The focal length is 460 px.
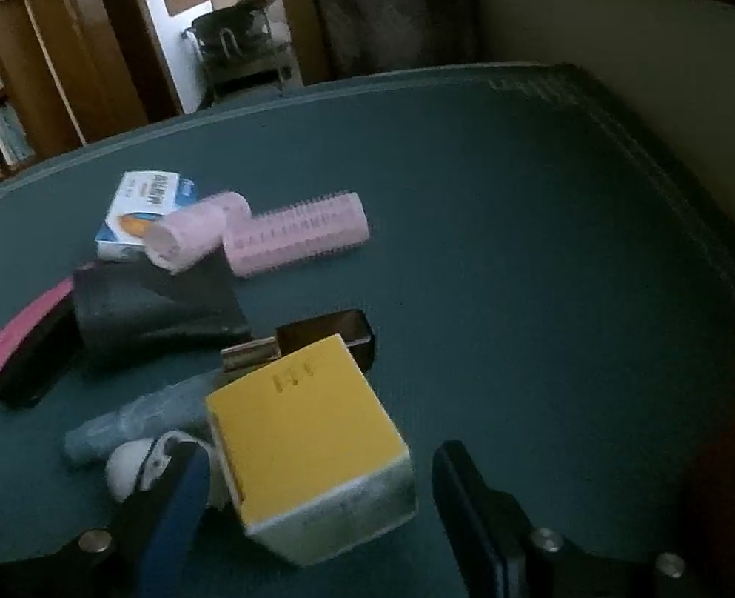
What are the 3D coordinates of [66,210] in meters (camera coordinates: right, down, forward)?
(-0.263, -0.085, 0.336)

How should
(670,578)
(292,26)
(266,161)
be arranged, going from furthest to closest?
1. (292,26)
2. (266,161)
3. (670,578)

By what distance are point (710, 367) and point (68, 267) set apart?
382 millimetres

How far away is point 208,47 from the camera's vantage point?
2.50 metres

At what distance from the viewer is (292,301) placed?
0.711 feet

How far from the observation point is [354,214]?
22.3cm

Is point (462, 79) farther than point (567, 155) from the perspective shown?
Yes

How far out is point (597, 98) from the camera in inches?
13.49

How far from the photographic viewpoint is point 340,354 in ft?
0.41

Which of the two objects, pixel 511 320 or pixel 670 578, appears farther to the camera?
pixel 511 320

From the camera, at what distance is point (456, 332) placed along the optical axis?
0.19m

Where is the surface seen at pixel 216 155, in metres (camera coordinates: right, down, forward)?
(-0.119, -0.117, 0.343)

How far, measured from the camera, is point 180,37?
7.756 feet

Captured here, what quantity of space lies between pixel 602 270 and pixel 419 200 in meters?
0.11

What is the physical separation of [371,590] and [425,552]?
21 millimetres

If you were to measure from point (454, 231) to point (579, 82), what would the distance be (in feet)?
0.88

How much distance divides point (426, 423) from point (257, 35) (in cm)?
305.7

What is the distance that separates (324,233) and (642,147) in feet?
0.81

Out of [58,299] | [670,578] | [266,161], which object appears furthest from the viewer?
[266,161]

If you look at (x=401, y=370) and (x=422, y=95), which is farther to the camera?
(x=422, y=95)

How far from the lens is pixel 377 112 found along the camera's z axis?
35.8 centimetres

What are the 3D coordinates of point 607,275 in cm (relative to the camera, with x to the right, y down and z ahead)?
(11.9, -1.4, 20.4)

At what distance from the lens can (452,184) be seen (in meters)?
0.27
